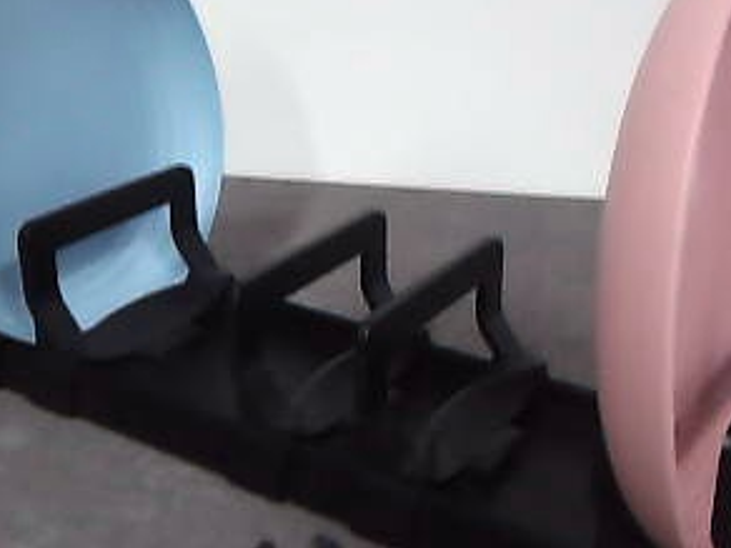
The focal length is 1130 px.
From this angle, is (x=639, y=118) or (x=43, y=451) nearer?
(x=639, y=118)

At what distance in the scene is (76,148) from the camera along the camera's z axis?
51.4 cm

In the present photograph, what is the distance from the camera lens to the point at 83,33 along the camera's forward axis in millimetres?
517

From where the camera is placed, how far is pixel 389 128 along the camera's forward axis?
2.427 ft

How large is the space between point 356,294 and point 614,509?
0.819ft

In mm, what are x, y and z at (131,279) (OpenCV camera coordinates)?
(-109, 2, 522)

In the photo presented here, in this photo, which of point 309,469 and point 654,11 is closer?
point 309,469

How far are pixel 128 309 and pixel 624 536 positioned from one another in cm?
24.5

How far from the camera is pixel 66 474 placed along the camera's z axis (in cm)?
41.7

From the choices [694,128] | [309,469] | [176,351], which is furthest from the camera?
[176,351]

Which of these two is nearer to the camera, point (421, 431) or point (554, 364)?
point (421, 431)

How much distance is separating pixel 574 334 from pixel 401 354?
0.378ft

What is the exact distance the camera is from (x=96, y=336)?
47.5 centimetres

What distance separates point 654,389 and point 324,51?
19.22 inches

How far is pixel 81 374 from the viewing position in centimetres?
44.9

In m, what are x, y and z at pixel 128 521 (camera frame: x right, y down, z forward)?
(-0.083, 0.087, 0.392)

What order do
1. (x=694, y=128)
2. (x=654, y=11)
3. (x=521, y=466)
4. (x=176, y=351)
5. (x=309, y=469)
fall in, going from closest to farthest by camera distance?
(x=694, y=128) → (x=309, y=469) → (x=521, y=466) → (x=176, y=351) → (x=654, y=11)

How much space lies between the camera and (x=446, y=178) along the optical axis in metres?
0.749

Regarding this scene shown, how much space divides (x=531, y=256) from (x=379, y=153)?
15.3cm

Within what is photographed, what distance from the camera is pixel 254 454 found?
16.05 inches

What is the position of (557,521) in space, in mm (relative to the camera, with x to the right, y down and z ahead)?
(67, 87, 399)

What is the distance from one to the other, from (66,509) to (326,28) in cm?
41.0

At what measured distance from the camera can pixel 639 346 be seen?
278 millimetres
